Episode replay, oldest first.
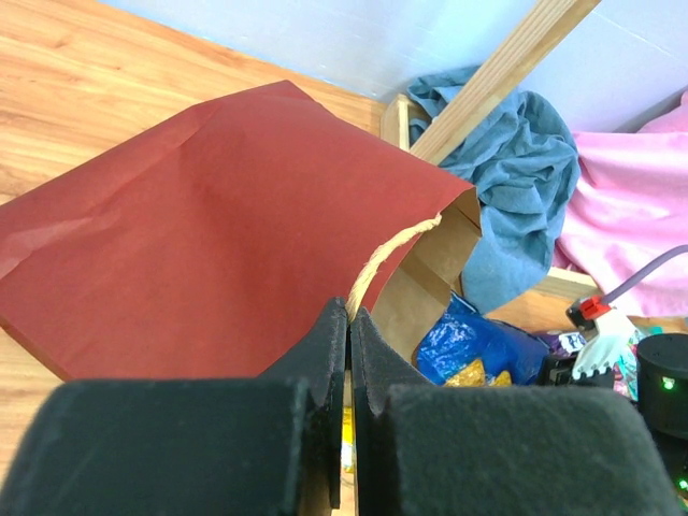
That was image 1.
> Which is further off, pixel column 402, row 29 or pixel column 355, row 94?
Pixel column 355, row 94
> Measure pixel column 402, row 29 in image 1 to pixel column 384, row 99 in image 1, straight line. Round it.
11 cm
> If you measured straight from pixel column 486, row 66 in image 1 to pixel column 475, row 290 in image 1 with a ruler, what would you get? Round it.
25 cm
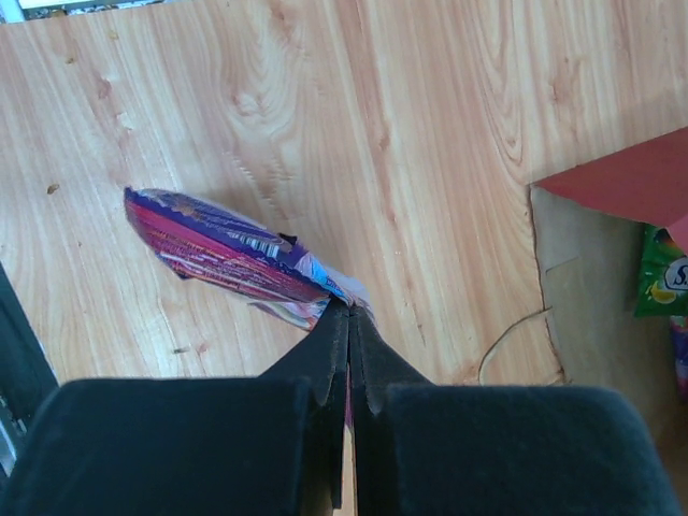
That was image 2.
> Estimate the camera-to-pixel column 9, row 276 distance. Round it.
25 cm
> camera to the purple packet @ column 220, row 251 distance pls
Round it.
13 cm
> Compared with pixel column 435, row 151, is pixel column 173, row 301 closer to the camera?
Yes
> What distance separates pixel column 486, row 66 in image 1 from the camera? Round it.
42 cm
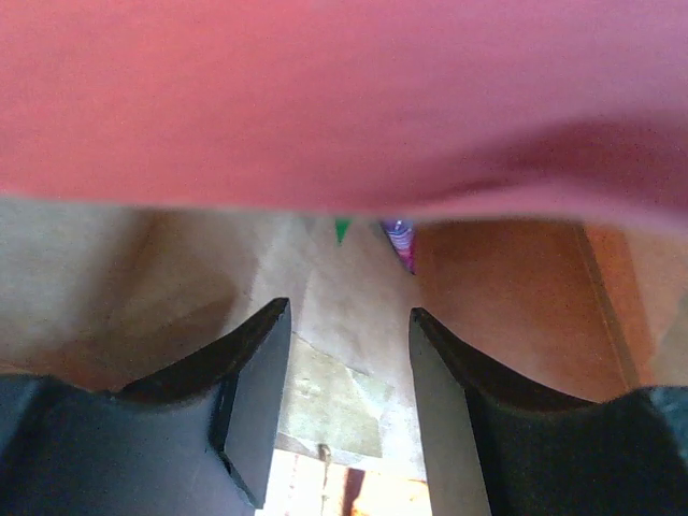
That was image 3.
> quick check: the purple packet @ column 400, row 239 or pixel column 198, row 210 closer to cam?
Pixel column 198, row 210
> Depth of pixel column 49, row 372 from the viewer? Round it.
9 cm
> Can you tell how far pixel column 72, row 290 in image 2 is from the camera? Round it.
26 cm
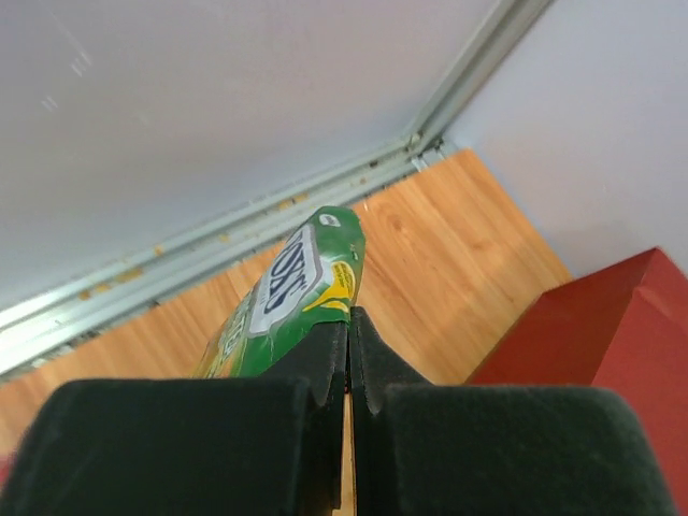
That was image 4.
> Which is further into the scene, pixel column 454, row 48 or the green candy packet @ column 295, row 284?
Pixel column 454, row 48
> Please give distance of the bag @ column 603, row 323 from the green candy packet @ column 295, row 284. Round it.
23 cm
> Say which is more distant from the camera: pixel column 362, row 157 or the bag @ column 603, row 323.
Pixel column 362, row 157
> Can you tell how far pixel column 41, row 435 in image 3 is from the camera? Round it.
4 cm
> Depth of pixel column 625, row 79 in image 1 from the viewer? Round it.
60 cm
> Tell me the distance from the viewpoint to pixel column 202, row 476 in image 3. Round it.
7 cm
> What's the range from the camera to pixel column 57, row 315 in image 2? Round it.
26 cm
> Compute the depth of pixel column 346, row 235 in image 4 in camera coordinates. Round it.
15 cm
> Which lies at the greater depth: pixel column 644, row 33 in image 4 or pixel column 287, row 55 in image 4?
Pixel column 644, row 33 in image 4
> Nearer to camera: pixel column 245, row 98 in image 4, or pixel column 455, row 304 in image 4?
Pixel column 245, row 98 in image 4
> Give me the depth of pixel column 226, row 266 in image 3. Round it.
14 cm
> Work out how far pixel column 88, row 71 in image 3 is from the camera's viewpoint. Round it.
10 cm
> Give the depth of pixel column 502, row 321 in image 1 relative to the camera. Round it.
53 cm
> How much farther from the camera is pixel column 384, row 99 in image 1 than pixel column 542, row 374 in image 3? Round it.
36 cm
